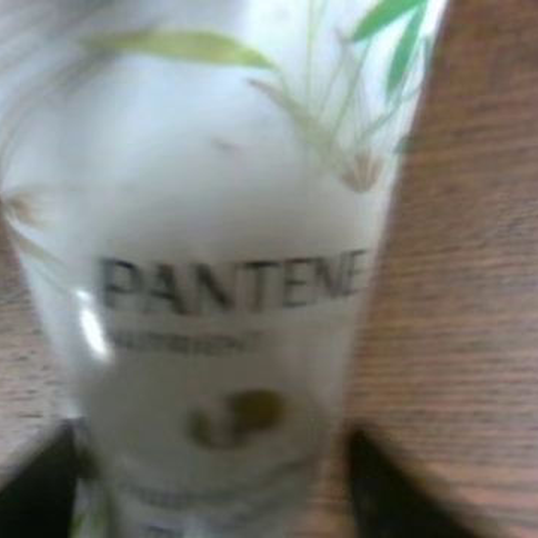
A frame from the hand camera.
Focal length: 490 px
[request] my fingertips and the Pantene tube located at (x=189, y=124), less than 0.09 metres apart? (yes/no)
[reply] Yes.
